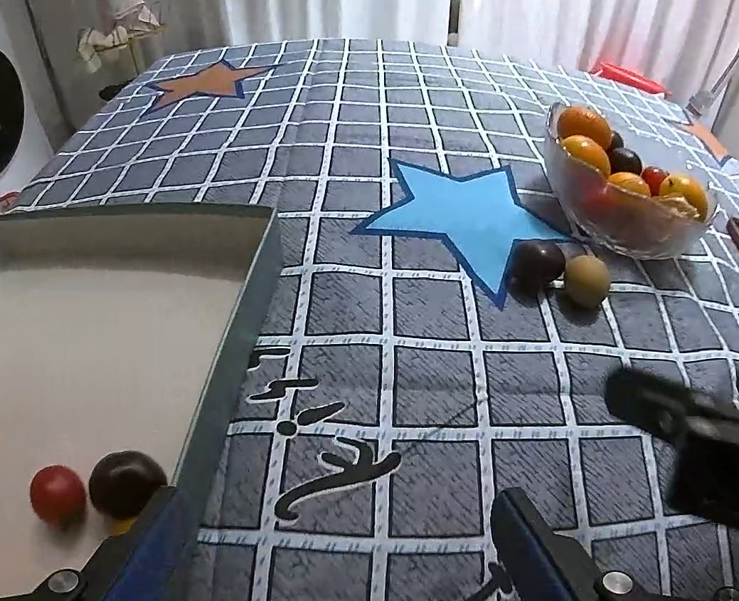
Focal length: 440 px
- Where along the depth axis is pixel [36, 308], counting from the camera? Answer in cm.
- 19.7 centimetres
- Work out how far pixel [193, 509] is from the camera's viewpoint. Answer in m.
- 0.124 metres
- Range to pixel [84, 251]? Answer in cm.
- 21.5 centimetres
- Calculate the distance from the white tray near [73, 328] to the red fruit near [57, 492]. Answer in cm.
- 10.1 centimetres
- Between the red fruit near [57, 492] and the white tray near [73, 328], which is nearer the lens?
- The red fruit
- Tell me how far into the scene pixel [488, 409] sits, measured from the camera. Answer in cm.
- 16.8 centimetres
